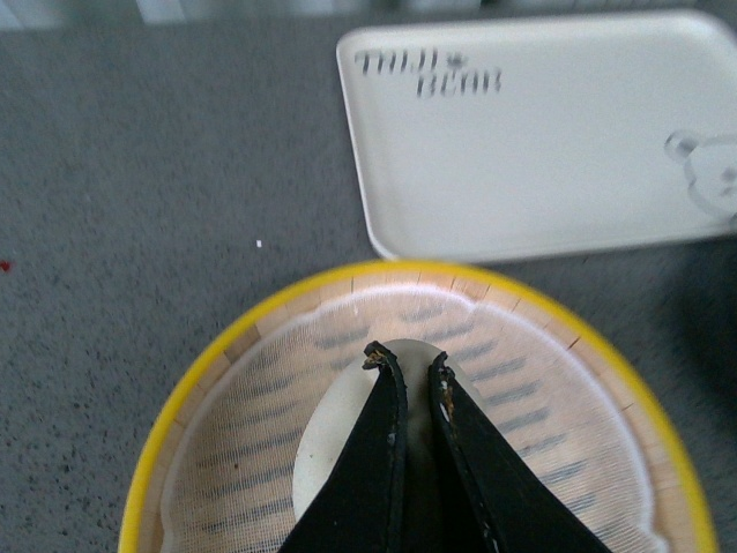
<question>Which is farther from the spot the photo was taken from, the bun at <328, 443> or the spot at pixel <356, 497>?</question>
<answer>The bun at <328, 443>.</answer>
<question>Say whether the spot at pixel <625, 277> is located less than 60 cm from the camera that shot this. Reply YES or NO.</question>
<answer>YES</answer>
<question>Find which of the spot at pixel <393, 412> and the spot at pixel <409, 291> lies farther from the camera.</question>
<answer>The spot at pixel <409, 291> sits farther back.</answer>
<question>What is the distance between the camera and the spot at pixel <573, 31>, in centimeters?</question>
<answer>47.0 cm.</answer>
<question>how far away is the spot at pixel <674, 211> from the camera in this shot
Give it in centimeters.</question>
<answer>Close to 34.0 cm.</answer>
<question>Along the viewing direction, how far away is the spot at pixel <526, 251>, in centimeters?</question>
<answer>It's about 31.1 cm away.</answer>
